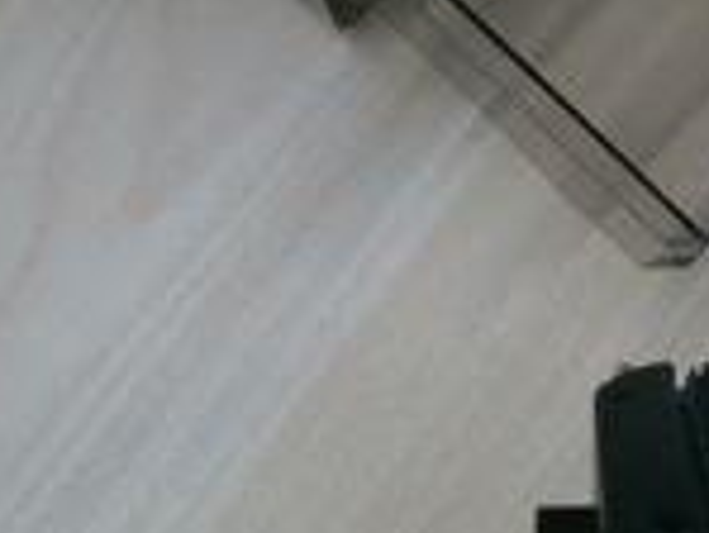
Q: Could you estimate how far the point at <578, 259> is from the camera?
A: 0.225 m
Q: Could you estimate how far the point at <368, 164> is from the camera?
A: 0.234 m
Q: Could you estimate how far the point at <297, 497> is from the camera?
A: 0.230 m
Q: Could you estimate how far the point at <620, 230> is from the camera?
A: 0.212 m
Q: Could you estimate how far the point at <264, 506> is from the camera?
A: 0.231 m
